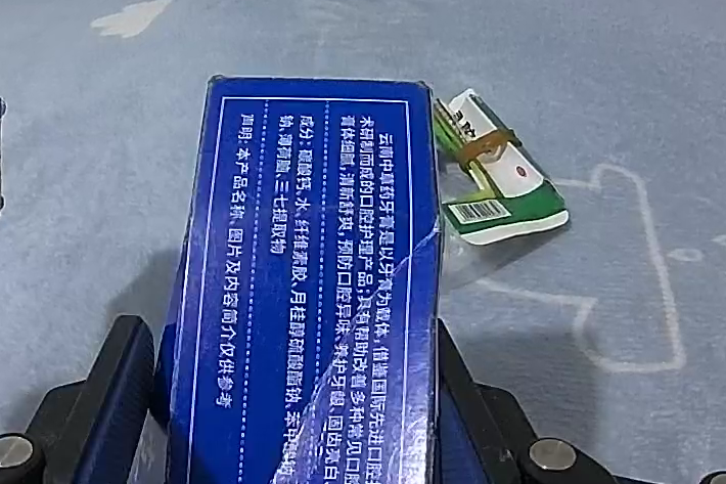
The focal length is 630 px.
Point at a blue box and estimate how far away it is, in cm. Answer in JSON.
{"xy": [283, 481], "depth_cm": 8.7}
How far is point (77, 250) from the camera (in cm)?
33.3
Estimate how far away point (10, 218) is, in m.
0.366
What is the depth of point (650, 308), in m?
0.236
